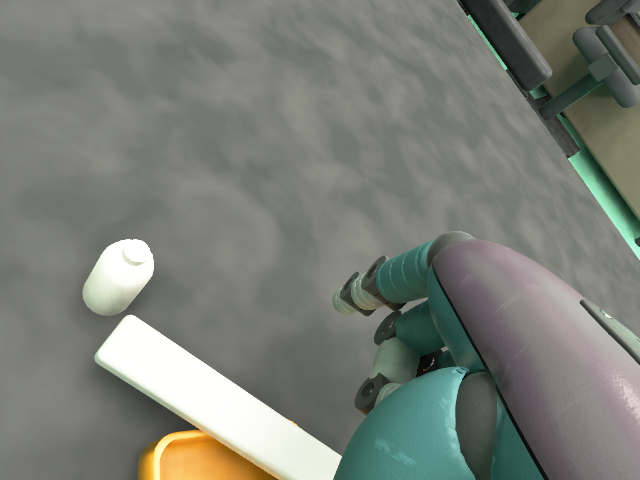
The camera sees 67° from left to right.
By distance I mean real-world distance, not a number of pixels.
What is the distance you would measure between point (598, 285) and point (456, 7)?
0.426m

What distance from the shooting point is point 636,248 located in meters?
3.174

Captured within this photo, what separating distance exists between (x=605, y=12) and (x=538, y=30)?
0.723m

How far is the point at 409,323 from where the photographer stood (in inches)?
6.78

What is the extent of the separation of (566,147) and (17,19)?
333.3 cm

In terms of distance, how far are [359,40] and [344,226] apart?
23.4 cm

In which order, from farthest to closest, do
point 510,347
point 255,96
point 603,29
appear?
point 603,29
point 255,96
point 510,347

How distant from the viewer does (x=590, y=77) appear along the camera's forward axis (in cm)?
282.4

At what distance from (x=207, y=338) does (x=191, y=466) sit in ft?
0.197

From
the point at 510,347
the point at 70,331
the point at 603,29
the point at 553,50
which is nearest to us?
the point at 510,347

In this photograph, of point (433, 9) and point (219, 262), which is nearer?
point (219, 262)

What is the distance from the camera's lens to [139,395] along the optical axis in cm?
21.5

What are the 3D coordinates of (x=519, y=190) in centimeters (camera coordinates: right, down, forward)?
(22.2, -5.5, 53.3)

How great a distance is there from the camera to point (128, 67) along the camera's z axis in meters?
0.295

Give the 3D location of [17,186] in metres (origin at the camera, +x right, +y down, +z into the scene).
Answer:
(-0.142, -0.025, 0.226)

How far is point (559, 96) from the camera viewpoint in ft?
9.734

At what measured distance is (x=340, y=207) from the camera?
13.76 inches

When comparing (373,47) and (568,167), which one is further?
(568,167)

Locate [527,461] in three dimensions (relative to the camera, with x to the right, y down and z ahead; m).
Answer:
(0.033, 0.035, 0.076)

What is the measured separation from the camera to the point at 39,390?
0.194 metres

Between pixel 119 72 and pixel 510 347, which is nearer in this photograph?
pixel 510 347

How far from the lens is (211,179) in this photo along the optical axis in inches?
11.54

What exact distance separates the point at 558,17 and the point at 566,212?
124.31 inches
